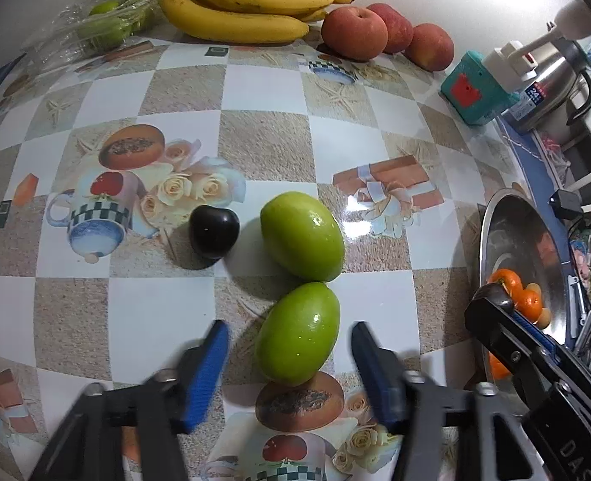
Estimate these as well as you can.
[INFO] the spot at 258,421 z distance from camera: 121mm.
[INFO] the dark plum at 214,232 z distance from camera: 129mm.
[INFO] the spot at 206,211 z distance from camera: 129mm.
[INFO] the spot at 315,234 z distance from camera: 127mm.
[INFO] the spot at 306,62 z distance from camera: 219mm.
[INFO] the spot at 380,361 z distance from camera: 86mm.
